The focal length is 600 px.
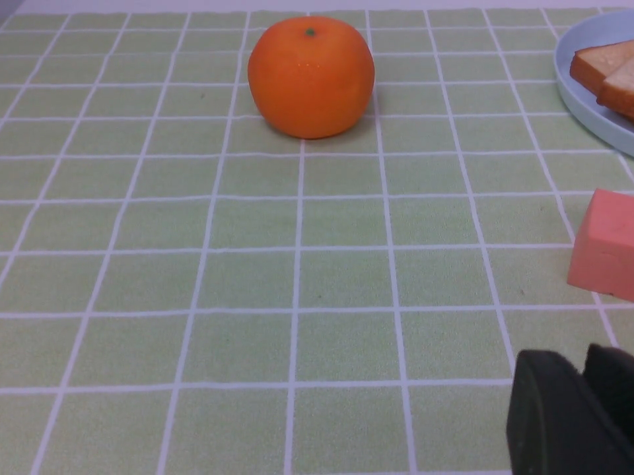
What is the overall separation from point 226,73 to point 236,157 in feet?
0.316

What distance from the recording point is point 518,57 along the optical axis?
43.1 centimetres

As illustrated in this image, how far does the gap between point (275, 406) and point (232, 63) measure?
0.274m

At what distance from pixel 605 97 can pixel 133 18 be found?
0.352 metres

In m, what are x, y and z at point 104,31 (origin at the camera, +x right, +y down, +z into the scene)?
(-0.162, -0.157, 0.466)

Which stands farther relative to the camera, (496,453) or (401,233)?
(401,233)

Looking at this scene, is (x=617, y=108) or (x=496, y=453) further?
(x=617, y=108)

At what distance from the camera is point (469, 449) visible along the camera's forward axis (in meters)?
0.226

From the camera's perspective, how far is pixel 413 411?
0.238 meters

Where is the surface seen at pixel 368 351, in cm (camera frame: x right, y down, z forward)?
(2.3, 5.0, 25.8)

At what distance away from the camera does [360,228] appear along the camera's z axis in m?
0.311

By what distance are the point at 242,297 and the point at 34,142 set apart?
182 millimetres

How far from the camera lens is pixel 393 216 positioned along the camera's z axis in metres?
0.317

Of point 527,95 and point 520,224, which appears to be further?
point 527,95

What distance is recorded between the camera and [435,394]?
24.3 centimetres

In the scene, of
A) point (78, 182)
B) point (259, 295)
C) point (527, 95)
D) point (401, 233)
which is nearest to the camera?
point (259, 295)

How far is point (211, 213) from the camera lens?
321 mm

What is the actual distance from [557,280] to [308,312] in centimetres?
12.1

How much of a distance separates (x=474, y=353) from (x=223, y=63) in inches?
11.12

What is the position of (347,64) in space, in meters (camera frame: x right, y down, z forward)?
(0.017, -0.097, 0.336)

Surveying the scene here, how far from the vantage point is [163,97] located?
400mm

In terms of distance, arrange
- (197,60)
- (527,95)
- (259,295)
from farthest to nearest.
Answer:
(197,60) > (527,95) > (259,295)

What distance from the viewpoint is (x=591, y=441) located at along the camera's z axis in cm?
8.6
